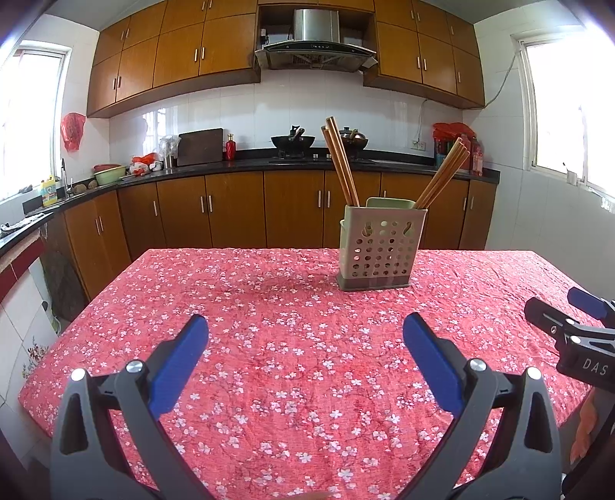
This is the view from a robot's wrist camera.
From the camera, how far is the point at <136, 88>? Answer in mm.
1173 millimeters, roughly.
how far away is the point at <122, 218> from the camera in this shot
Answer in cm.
The depth is 140.3 centimeters.
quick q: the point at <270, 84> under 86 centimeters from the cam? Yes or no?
no
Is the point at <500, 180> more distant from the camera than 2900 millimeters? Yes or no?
no
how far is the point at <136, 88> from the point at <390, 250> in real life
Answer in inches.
Best guess: 84.4 inches.
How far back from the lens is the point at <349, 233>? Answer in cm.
Roughly 34.6 centimeters from the viewpoint.
